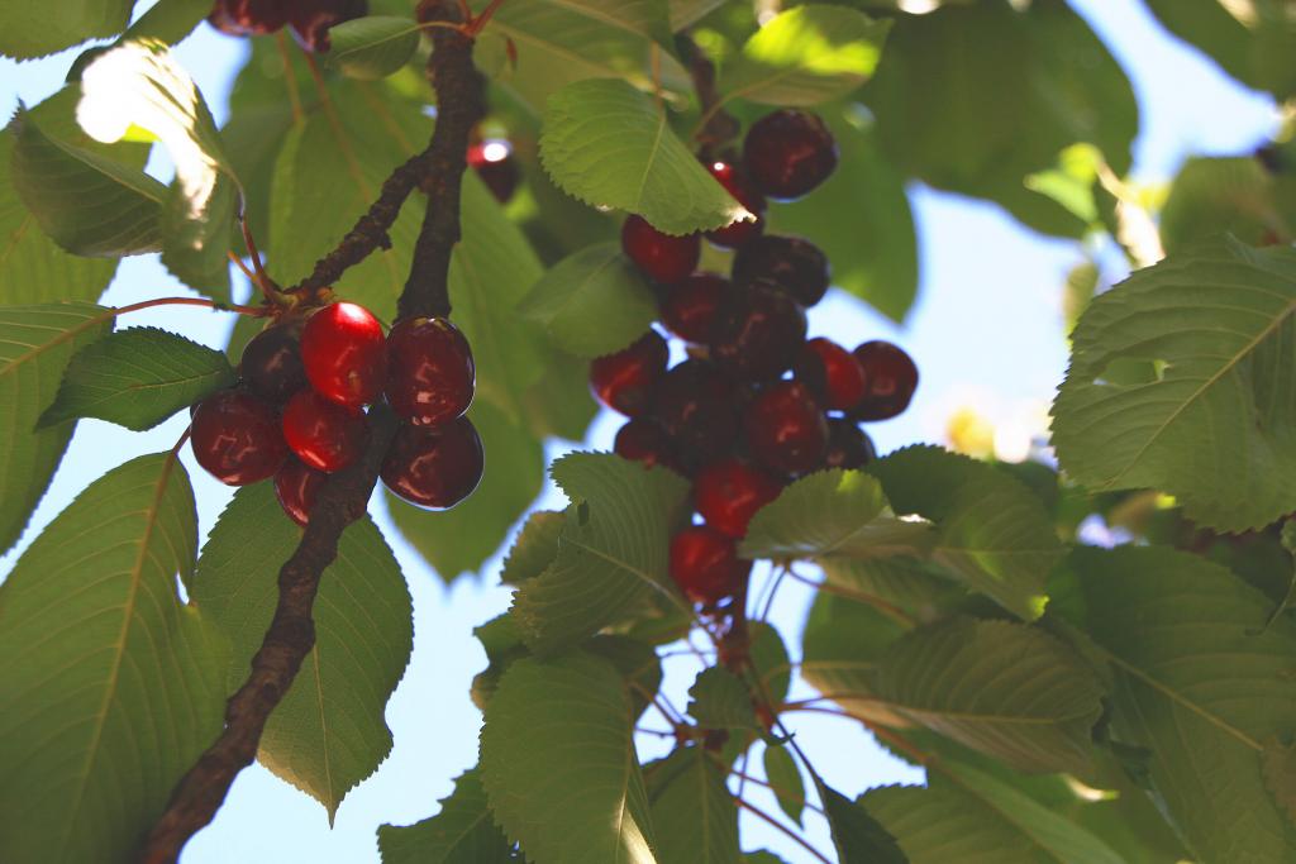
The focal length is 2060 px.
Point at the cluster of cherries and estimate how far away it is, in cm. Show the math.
Pixel: (746, 359)
Edges: (714, 604), (780, 110)
Size in pixels = √((780 − 714)² + (604 − 110)²) = 498 px
Physical size ≈ 12.2 cm
Distance = focal length × physical size / size in pixels = 2060 × 12.2 / 498 = 50.5 cm
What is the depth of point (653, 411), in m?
0.518
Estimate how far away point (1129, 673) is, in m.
0.503
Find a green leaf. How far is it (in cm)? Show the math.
Pixel: (339, 657)
Edges: (257, 483), (361, 778)
Size in pixels = √((361 − 257)² + (778 − 483)²) = 313 px
Physical size ≈ 7.0 cm
Distance = focal length × physical size / size in pixels = 2060 × 7.0 / 313 = 46.1 cm
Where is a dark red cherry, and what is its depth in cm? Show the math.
Pixel: (429, 371)
Edges: (422, 318), (436, 424)
Size in pixels = √((436 − 422)² + (424 − 318)²) = 107 px
Physical size ≈ 2.2 cm
Distance = focal length × physical size / size in pixels = 2060 × 2.2 / 107 = 42.4 cm
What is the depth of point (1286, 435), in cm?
44.8
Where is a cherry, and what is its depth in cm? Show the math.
Pixel: (344, 354)
Edges: (332, 304), (358, 407)
Size in pixels = √((358 − 332)² + (407 − 304)²) = 106 px
Physical size ≈ 2.1 cm
Distance = focal length × physical size / size in pixels = 2060 × 2.1 / 106 = 40.8 cm
